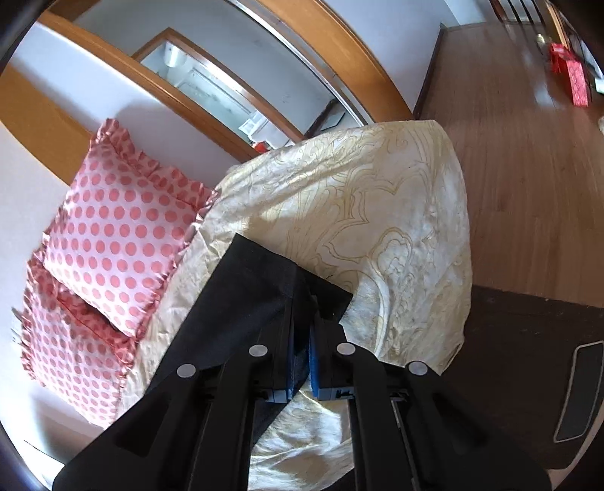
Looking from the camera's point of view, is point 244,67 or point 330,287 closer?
point 330,287

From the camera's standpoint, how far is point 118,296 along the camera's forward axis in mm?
401

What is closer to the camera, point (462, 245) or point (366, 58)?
point (462, 245)

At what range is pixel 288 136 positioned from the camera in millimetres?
2370

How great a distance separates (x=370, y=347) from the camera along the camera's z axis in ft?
0.41

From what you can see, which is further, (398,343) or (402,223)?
(398,343)

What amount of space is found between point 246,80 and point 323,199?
96.69 inches

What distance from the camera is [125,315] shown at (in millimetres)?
419

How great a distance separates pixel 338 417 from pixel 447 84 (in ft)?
6.98

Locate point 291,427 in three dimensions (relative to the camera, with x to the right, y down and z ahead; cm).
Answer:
(-0.6, 11.1, 11.0)

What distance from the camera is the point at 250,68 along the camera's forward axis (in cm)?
187.9

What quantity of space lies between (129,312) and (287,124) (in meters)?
2.35

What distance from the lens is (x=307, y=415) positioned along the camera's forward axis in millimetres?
112

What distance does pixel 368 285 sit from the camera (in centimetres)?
12.7

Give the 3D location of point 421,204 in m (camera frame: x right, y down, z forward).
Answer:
(0.076, -0.026, 0.133)

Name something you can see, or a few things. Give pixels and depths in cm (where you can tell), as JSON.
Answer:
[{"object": "pants", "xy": [257, 287]}, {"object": "cream bedspread", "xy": [397, 235], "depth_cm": 12.9}, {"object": "dark mat", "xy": [529, 378]}, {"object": "red bag", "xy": [574, 80]}]

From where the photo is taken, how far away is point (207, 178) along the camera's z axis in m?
0.63

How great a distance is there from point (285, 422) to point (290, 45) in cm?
155.2
